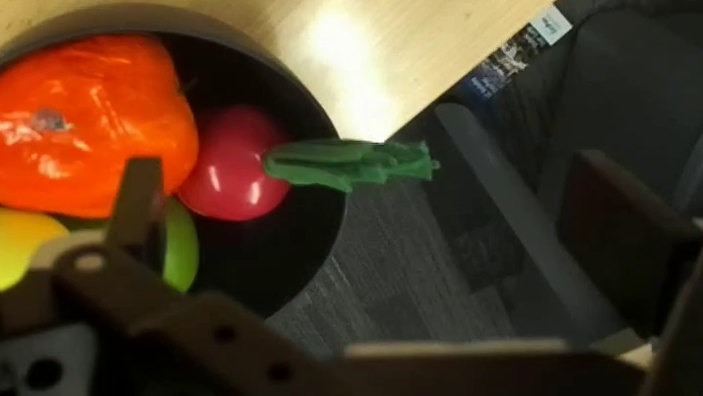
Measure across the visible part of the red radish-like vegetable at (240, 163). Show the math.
Real size ~ 4.8 cm
Edge pixels: (225, 219), (256, 108)
Size in pixels = sqrt((256 - 225)**2 + (219 - 108)**2) = 115 px
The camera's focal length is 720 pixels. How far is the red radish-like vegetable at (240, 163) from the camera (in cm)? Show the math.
Depth = focal length * real size / size in pixels = 720 * 4.8 / 115 = 30.1 cm
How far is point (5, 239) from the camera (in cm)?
25.1
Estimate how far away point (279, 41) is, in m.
0.321
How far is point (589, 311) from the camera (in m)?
0.975
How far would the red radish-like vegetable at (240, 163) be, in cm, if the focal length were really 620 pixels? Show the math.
Depth = focal length * real size / size in pixels = 620 * 4.8 / 115 = 25.9 cm
